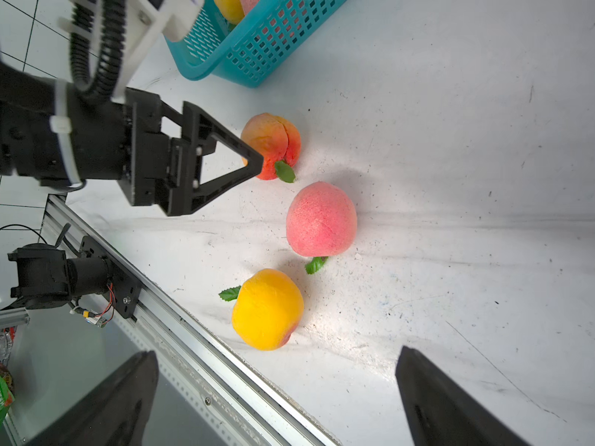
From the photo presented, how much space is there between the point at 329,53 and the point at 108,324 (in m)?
0.558

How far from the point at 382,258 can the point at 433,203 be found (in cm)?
7.0

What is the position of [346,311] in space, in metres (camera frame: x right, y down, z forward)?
(0.052, 0.091, 0.282)

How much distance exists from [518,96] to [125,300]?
56.9 cm

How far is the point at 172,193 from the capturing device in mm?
154

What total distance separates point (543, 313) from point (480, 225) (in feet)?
0.255

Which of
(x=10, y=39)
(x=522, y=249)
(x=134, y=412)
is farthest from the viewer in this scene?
(x=10, y=39)

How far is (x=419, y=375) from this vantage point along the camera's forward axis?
0.088m

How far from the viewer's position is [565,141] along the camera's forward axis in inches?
8.92

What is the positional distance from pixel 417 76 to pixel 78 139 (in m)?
0.301

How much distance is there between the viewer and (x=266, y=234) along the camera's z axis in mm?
326

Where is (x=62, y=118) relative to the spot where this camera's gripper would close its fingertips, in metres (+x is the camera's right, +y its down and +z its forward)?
(-0.127, -0.107, 0.036)

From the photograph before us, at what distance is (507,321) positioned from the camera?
9.16 inches

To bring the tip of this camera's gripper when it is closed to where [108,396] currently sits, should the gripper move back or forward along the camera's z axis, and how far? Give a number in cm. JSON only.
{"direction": "back", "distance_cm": 2.8}

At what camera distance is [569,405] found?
8.52 inches

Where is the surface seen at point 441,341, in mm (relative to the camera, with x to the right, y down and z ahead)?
(133, 104, 249)

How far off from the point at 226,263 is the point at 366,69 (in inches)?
11.23

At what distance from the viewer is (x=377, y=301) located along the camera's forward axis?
0.271 meters

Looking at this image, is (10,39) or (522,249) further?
(10,39)

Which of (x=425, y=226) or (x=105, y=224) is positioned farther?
(x=105, y=224)

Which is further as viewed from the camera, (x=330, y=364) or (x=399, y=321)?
(x=330, y=364)

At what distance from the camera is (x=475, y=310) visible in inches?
9.49

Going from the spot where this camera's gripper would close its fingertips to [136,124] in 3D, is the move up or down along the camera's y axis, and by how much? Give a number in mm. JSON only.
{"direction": "up", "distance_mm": 106}

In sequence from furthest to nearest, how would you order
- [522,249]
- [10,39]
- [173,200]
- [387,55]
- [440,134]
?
[10,39], [387,55], [440,134], [522,249], [173,200]

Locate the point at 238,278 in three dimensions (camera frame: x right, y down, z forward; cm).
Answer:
(-8.4, 7.1, 33.8)

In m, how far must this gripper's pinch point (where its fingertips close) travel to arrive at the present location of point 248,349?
0.259

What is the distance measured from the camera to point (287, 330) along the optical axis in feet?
0.827
